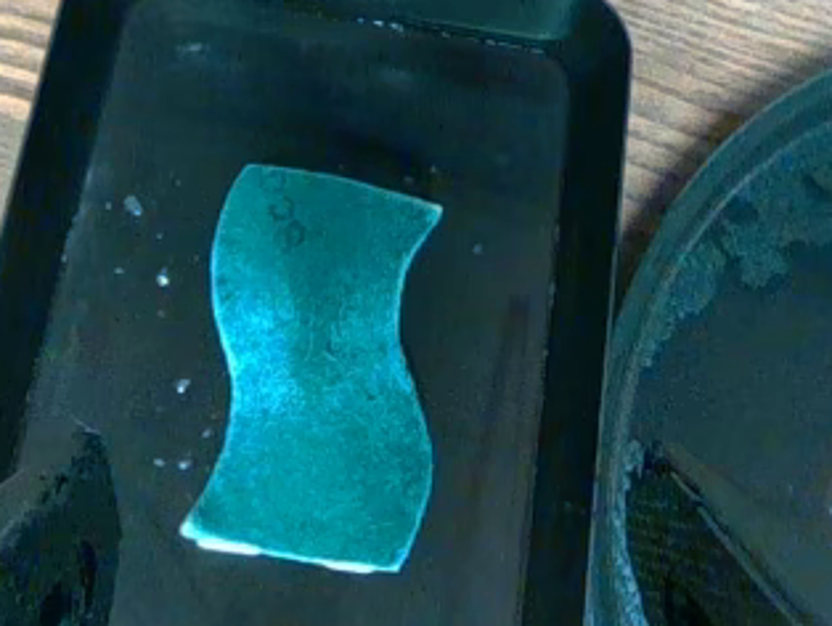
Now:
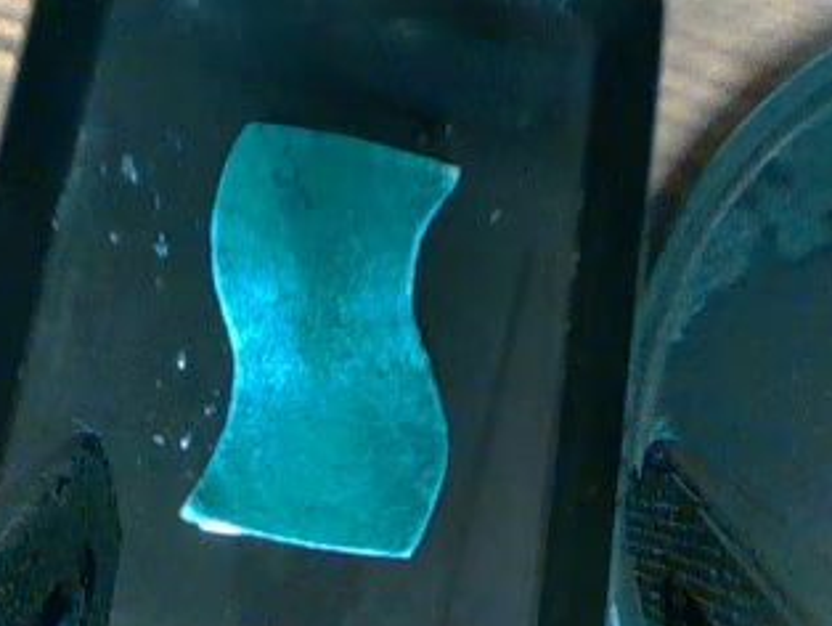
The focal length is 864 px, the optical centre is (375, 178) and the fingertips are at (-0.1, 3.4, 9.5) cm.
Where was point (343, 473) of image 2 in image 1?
[333, 490]
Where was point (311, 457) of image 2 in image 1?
[304, 476]
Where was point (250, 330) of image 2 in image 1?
[247, 356]
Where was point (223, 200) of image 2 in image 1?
[223, 235]
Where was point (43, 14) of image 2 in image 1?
[56, 64]
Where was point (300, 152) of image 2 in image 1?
[294, 191]
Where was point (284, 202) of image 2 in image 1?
[279, 237]
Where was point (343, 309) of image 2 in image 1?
[333, 335]
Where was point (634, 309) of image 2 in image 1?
[605, 339]
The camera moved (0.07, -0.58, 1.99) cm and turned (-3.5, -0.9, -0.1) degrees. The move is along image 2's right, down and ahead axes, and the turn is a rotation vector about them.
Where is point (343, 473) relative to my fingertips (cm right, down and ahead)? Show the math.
In image 1: (333, 490)
Lens distortion: small
Corrected for the turn = (333, 490) rotated by (3.5, 0.9, 0.1) degrees = (347, 431)
Parallax in y = 431 - 473 = -42 px
Pixels from centre = 431 - 178 = 253 px
Depth = (focal length * move down - pixels from centre * move ahead) / parallax = (864 * (-0.58) - 253 * 1.99) / (-42) = (-501.12 - 503.47) / (-42) = -1004.59 / (-42) = 23.9 cm
Right of the camera = (x - centre x) * depth / focal length = (343 - 375) * 23.9 / 864 = -0.9 cm
Down from the camera = (y - centre y) * depth / focal length = (473 - 178) * 23.9 / 864 = 8.2 cm
Offset = (right, down, depth) - fingertips = (-0.9, 8.2, 23.9) - (-0.1, 3.4, 9.5) = (-0.8, 4.8, 14.4) cm
Would the fingertips close on that exact spot? no
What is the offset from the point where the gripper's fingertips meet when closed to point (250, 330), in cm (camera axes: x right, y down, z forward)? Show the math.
In image 1: (247, 356)
Lens distortion: small
Corrected for the turn = (247, 356) rotated by (3.5, 0.9, 0.1) degrees = (262, 301)
Parallax in y = 301 - 330 = -29 px
Pixels from centre = 301 - 178 = 123 px
Depth = (focal length * move down - pixels from centre * move ahead) / parallax = (864 * (-0.58) - 123 * 1.99) / (-29) = (-501.12 - 244.77) / (-29) = -745.89 / (-29) = 25.7 cm
Right of the camera = (x - centre x) * depth / focal length = (250 - 375) * 25.7 / 864 = -3.7 cm
Down from the camera = (y - centre y) * depth / focal length = (330 - 178) * 25.7 / 864 = 4.5 cm
Offset = (right, down, depth) - fingertips = (-3.7, 4.5, 25.7) - (-0.1, 3.4, 9.5) = (-3.6, 1.1, 16.2) cm
Would the fingertips close on that exact spot? no
